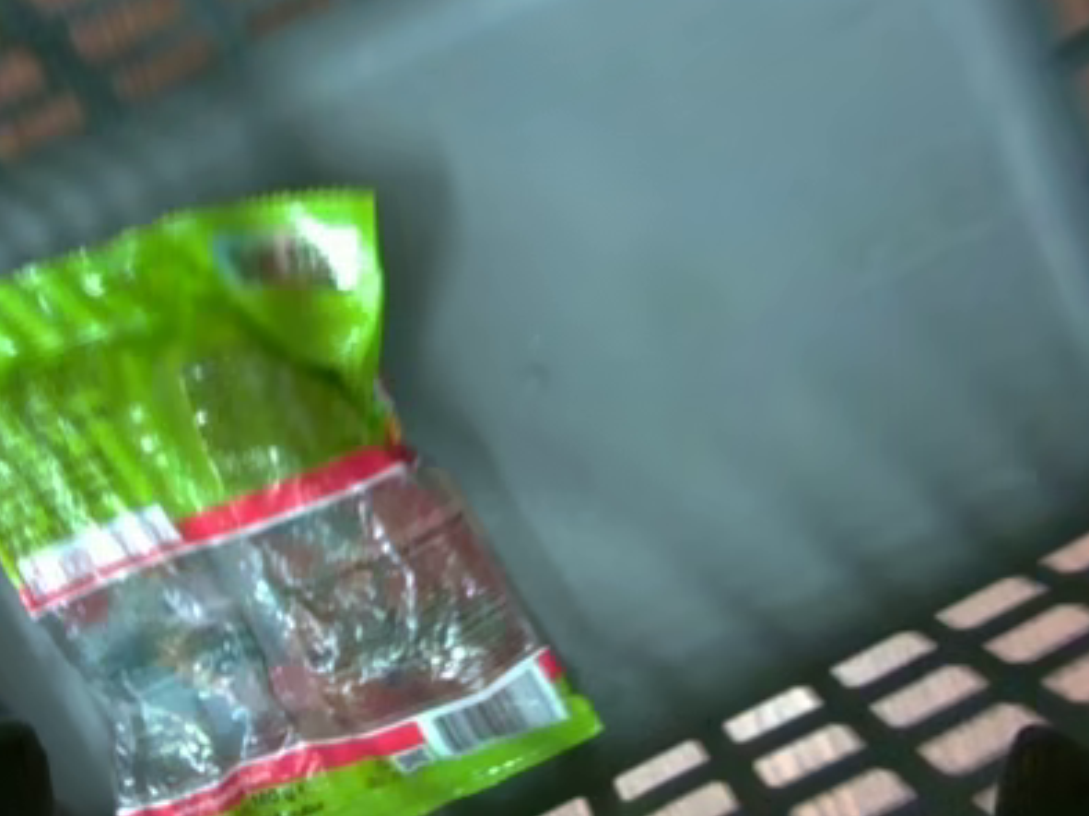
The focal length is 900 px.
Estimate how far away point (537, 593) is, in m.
0.27
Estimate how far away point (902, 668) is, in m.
0.25
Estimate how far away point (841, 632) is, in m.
0.27
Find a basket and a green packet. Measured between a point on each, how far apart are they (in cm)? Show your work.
Basket: at (888, 244), depth ≈ 27.0 cm
Green packet: at (250, 565), depth ≈ 23.8 cm
Offset in the image plane ≈ 20.5 cm
Depth offset = 27.0 − 23.8 = 3.2 cm
Total distance = √(offset in the image plane² + depth offset²) = √(20.5² + 3.2²) = 20.7 cm
